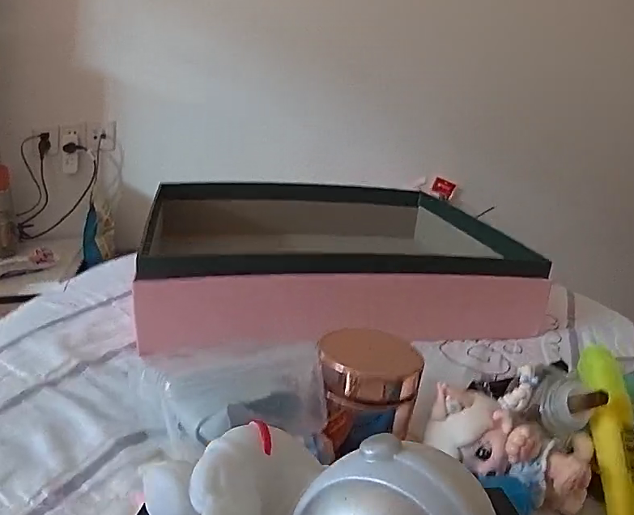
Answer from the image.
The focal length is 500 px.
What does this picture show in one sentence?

It shows an open box and an assortment of small items on a cloth-covered surface near a plain wall.

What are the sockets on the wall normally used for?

They are used to supply electricity to plugged-in devices.

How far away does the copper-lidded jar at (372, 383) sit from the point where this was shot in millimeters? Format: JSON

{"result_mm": 186}

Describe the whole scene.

An open pink box with a dark green rim sits on a white, striped cloth in front of a plain pale wall. In front of it are a container with a shiny copper lid, a clear plastic package, a doll-like figure and a bright yellow object. On the left, cables are plugged into wall sockets above a small surface with some items on it.

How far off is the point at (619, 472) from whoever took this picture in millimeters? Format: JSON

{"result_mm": 166}

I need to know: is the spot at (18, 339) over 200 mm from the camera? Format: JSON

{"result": true}

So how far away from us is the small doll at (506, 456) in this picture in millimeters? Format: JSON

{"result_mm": 177}

